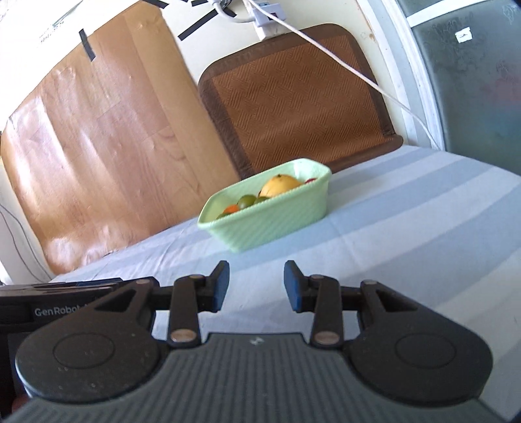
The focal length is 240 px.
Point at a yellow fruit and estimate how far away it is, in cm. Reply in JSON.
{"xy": [279, 184], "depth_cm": 29.4}
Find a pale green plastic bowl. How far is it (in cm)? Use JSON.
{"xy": [264, 222], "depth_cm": 27.4}
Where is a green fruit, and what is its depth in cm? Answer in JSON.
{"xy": [246, 198], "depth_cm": 30.2}
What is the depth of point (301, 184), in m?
0.30
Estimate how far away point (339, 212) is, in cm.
28.4
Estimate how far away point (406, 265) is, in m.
0.16
